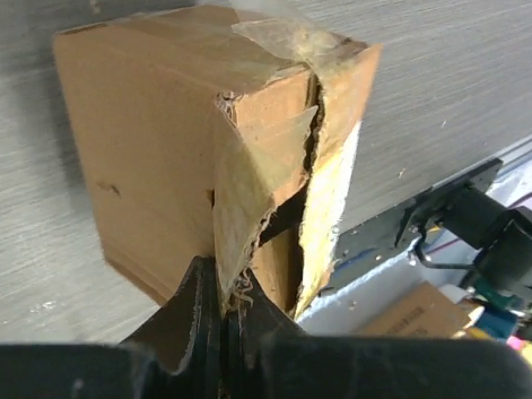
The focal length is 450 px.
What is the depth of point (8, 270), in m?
0.230
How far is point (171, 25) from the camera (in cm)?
16.6
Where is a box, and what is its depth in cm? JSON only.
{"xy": [216, 115], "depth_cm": 11.2}
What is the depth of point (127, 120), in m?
0.143
